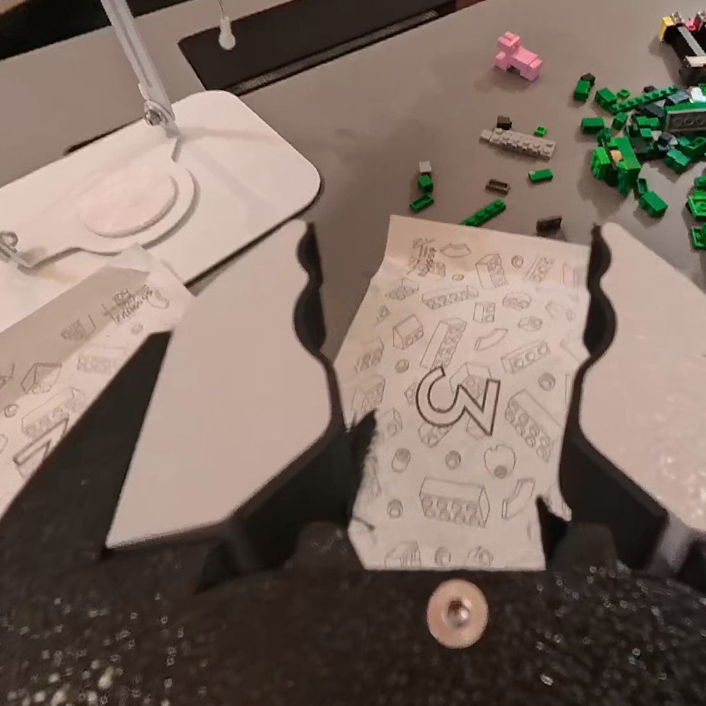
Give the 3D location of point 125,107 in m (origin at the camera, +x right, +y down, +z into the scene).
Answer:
(-0.184, -0.211, 0.440)

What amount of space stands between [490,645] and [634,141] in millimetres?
379

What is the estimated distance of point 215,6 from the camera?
0.491 metres

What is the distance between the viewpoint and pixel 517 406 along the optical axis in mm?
228

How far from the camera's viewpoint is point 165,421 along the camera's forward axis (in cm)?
8.3

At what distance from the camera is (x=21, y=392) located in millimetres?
320

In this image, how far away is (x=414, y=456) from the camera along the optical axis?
241mm

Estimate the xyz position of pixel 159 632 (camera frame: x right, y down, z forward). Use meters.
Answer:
(-0.017, 0.025, 0.059)

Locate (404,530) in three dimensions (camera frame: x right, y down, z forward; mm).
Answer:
(26, 72, 235)

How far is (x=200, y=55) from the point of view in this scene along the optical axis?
458mm

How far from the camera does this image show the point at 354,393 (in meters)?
0.266

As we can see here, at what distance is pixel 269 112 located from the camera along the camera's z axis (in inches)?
16.12

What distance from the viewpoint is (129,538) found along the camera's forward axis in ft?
0.231
